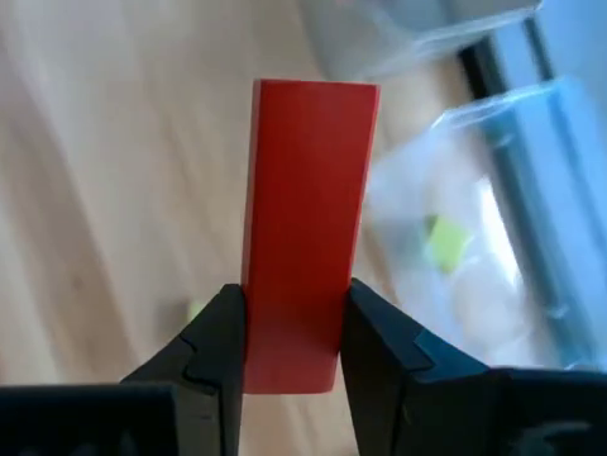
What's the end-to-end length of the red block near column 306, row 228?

close to 7.2 centimeters

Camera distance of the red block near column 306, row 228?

It's about 9.0 centimeters away.

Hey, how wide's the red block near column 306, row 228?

About 2.4 centimeters across.

